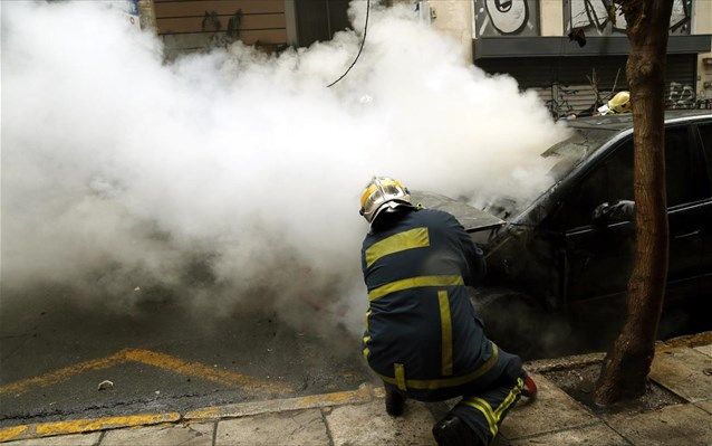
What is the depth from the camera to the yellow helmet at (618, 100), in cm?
562.5
